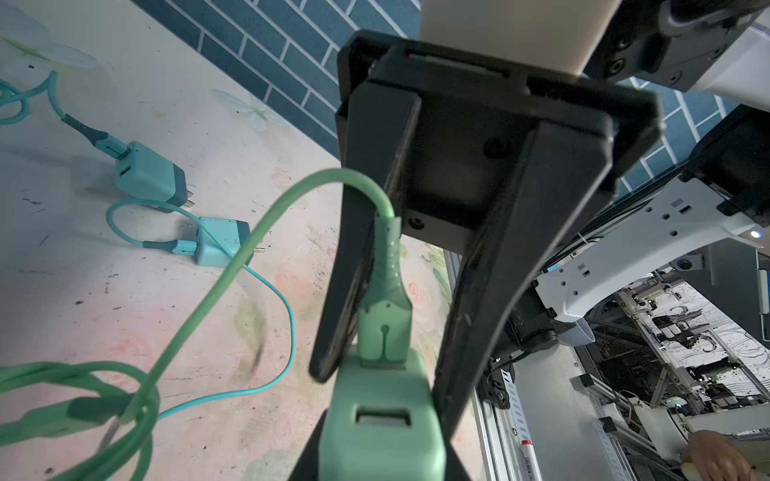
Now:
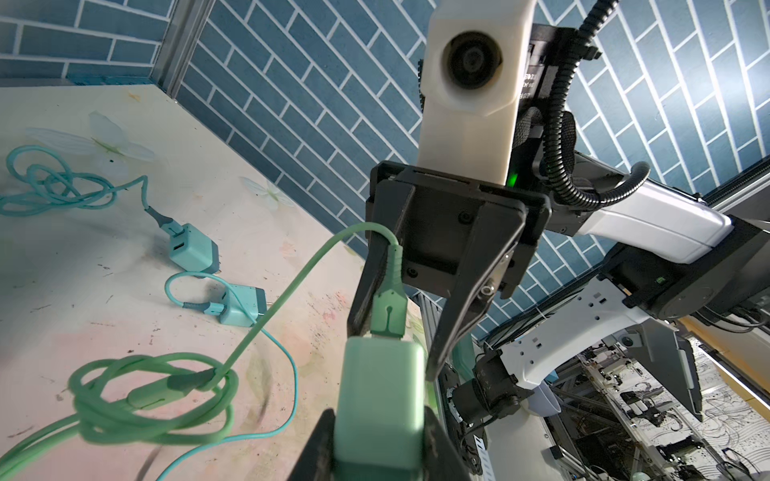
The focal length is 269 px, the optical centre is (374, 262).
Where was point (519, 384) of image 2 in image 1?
[557, 318]
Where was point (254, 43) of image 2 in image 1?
out of view
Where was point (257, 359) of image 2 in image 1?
[247, 304]
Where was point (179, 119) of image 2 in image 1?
[125, 14]
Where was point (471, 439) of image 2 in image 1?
[498, 374]
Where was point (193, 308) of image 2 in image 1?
[159, 247]
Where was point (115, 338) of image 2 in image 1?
[57, 288]
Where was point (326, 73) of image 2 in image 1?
out of view
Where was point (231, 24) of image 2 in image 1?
out of view
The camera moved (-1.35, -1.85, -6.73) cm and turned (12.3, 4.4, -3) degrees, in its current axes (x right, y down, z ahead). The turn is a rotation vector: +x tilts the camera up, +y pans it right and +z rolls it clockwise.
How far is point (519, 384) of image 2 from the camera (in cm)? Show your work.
Match in image 1: (557, 318)
Lens distortion: small, but non-square pixels can throw off triangulation
Estimated depth ~ 44.2 cm
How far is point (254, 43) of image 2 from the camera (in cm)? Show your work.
Match in image 1: out of view, so can't triangulate
Estimated depth ~ 51.3 cm
